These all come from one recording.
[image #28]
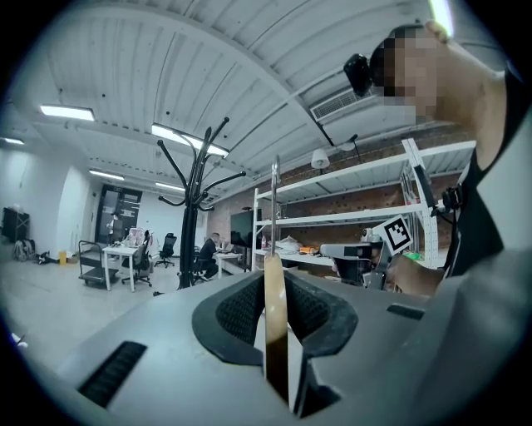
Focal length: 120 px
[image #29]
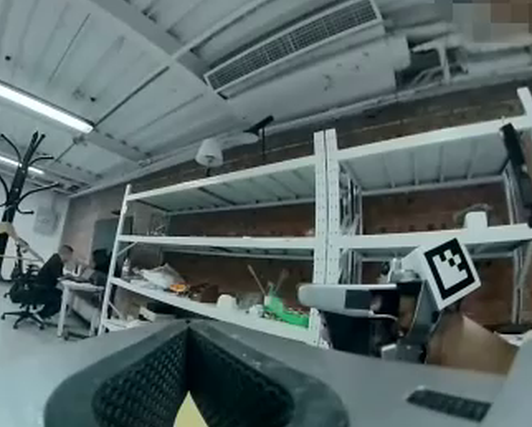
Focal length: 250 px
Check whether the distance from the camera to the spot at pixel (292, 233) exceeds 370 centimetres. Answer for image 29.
nope
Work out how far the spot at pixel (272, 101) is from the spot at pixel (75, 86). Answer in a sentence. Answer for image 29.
The spot at pixel (272, 101) and the spot at pixel (75, 86) sit about 205 centimetres from each other.
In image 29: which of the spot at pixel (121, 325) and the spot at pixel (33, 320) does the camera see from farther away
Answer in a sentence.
Measured from the camera, the farther of the spot at pixel (121, 325) and the spot at pixel (33, 320) is the spot at pixel (33, 320).
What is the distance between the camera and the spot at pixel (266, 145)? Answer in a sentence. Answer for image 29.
From where the picture was taken, the spot at pixel (266, 145) is about 237 centimetres away.
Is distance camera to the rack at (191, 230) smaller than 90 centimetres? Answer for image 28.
yep
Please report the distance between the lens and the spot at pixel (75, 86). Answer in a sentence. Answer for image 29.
The spot at pixel (75, 86) lies at roughly 191 centimetres from the camera.
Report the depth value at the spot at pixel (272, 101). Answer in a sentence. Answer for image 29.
The depth at the spot at pixel (272, 101) is 195 centimetres.
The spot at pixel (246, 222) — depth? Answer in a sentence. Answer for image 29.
Relative to the camera, the spot at pixel (246, 222) sits at a depth of 225 centimetres.
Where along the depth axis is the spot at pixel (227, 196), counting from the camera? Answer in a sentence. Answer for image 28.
The distance between the lens and the spot at pixel (227, 196) is 427 centimetres.
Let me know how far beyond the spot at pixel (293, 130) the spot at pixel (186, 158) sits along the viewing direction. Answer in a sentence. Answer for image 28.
The depth gap between the spot at pixel (293, 130) and the farther spot at pixel (186, 158) is 76 centimetres.
